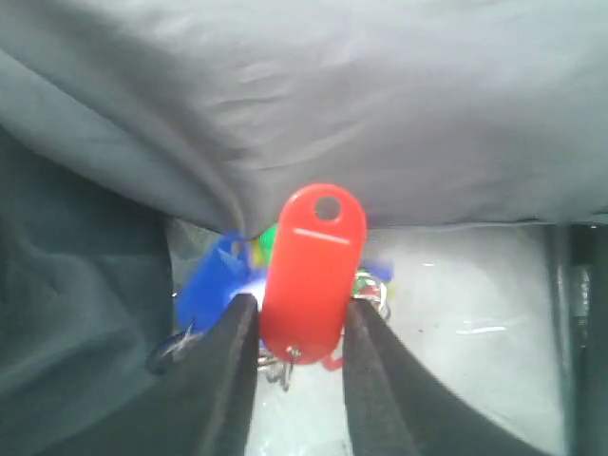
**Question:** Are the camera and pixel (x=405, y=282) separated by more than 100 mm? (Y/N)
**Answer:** Y

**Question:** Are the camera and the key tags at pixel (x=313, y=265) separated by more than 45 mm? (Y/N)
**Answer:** Y

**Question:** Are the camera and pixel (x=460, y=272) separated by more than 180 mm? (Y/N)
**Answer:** Y

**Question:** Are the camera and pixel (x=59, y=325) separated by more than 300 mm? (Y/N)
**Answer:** N

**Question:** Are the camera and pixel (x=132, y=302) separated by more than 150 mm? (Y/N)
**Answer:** Y

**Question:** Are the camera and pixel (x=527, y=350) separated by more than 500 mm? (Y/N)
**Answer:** N

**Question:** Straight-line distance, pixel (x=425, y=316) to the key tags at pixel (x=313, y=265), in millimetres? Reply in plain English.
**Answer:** Somewhere around 176 mm.

